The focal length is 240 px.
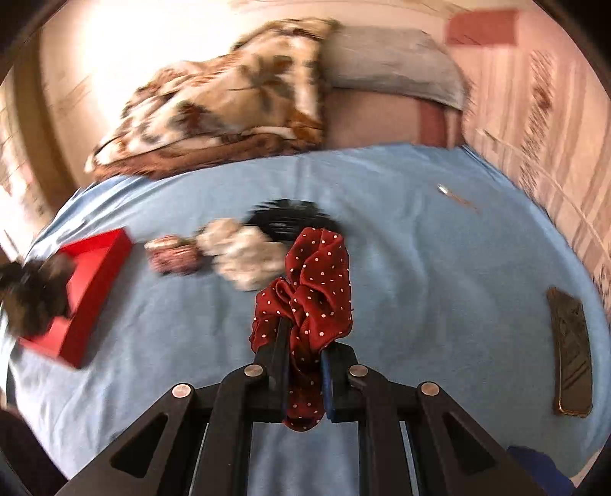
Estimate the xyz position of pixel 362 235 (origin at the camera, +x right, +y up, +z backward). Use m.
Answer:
(0.073, 0.033, -0.272)

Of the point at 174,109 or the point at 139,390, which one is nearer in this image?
the point at 139,390

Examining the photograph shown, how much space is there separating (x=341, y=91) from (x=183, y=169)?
440 millimetres

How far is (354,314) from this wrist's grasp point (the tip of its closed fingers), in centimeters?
8.5

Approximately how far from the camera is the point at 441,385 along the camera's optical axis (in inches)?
5.46

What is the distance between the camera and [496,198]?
0.305m

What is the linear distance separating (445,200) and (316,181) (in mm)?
215

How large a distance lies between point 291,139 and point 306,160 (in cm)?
8.7

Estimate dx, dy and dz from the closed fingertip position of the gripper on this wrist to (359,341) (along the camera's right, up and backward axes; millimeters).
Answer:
(47, -28, -52)

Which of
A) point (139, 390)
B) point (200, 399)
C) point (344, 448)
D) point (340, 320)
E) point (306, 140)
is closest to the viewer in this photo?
point (200, 399)

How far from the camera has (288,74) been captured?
1.270ft

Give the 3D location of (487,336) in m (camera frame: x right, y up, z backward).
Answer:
(0.170, -0.067, -0.157)

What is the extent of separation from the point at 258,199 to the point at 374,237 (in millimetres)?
192

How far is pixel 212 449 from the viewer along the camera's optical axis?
40 millimetres

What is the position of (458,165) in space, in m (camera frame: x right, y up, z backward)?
(0.346, 0.215, -0.400)

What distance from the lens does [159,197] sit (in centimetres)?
42.9

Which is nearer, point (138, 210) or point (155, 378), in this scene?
point (155, 378)

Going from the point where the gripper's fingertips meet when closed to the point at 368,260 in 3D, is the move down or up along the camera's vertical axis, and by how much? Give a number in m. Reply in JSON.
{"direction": "up", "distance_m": 0.040}

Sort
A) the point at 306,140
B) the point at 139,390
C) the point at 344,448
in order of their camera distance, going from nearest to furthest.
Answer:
the point at 344,448
the point at 139,390
the point at 306,140

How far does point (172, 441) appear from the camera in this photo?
4.1 cm

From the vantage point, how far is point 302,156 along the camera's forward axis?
477 millimetres

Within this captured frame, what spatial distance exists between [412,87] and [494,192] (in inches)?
12.18

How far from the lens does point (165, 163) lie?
0.511 metres

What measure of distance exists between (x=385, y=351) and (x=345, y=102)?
20.93 inches

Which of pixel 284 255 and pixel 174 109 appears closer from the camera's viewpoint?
pixel 284 255

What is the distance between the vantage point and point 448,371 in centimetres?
14.6

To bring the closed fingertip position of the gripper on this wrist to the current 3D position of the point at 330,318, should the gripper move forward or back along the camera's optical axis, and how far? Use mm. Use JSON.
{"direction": "back", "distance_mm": 34}
